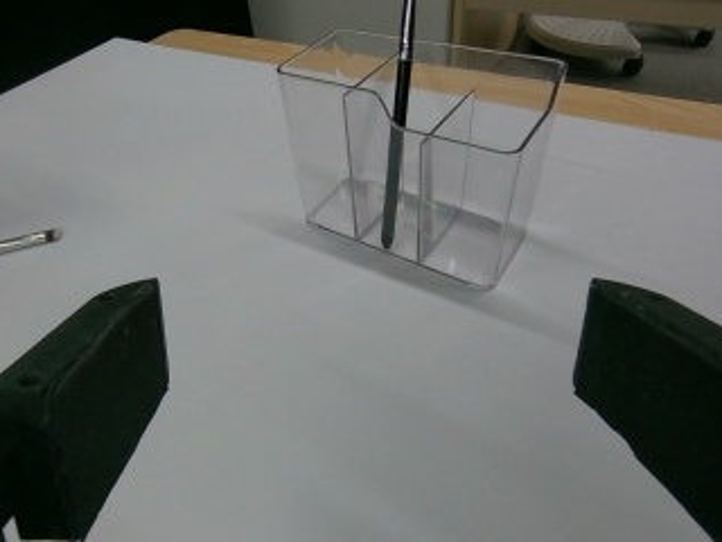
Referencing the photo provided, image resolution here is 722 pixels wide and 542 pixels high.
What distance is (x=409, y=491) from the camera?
19.5 centimetres

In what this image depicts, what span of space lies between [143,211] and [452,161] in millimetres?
227

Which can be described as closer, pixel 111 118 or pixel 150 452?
pixel 150 452

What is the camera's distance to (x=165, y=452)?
0.691 ft

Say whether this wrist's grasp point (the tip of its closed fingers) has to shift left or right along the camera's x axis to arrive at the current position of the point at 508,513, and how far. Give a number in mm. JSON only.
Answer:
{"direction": "right", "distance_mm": 55}

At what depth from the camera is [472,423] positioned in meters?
0.214

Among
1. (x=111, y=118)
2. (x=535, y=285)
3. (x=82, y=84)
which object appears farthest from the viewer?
(x=82, y=84)

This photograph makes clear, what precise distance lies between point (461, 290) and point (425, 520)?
121 millimetres

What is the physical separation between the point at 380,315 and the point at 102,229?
20.7cm

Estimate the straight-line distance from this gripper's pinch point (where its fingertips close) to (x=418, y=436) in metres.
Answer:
0.119

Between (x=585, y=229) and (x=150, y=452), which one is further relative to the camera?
(x=585, y=229)

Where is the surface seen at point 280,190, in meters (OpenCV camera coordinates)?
(-0.057, -0.057, 0.344)

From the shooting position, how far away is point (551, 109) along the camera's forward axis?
8.87 inches

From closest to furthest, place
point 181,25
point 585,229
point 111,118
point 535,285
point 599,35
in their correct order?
point 535,285
point 585,229
point 111,118
point 181,25
point 599,35

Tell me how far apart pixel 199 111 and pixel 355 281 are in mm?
265

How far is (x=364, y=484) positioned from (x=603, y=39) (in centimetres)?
183.5

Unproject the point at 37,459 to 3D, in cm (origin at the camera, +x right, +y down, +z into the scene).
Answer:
(-4.0, 2.3, 5.7)

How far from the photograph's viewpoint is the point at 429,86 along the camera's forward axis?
26.9 centimetres

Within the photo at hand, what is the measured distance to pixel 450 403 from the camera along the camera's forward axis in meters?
0.221

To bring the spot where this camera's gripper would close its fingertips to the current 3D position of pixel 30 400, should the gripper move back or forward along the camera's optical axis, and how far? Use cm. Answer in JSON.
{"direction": "back", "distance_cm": 5.7}

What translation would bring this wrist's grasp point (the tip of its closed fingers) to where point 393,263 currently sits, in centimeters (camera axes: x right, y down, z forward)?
(1.8, -1.1, 17.4)

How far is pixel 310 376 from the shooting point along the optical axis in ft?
0.771

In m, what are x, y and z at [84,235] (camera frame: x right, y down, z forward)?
(-0.190, -0.024, 0.323)

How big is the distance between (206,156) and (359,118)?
0.194 meters

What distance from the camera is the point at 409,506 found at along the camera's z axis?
19.1cm

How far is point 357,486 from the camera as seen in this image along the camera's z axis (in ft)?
0.647
